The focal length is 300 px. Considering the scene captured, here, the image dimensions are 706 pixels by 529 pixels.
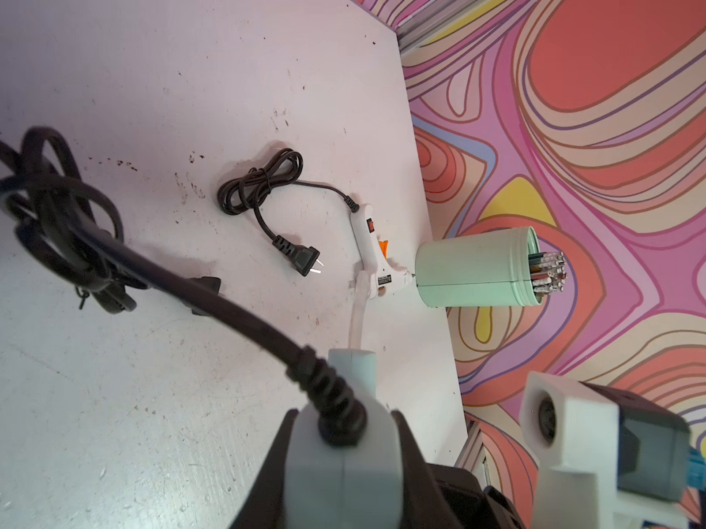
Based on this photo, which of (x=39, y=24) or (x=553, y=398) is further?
(x=39, y=24)

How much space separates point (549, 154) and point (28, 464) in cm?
63.0

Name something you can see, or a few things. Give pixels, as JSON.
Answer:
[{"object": "black cord", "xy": [50, 215]}]

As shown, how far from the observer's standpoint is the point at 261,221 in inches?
9.93

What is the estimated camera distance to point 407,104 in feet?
1.71

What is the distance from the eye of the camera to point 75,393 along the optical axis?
0.16m

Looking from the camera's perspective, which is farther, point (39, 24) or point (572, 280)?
point (572, 280)

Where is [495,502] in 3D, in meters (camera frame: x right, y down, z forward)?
(0.078, 0.122, 0.169)

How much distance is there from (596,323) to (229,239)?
541 mm

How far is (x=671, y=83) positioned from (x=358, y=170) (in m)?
0.41

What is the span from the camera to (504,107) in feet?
1.65

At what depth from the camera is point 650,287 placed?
17.06 inches

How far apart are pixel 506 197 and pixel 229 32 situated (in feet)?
1.53

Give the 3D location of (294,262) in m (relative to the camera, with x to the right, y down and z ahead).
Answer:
(-0.056, -0.002, 0.280)

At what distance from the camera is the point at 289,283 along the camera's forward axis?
28.6cm

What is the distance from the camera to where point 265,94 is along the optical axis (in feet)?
0.94

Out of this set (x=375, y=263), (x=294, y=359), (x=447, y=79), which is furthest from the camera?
(x=447, y=79)

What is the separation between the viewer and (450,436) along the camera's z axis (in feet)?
1.72
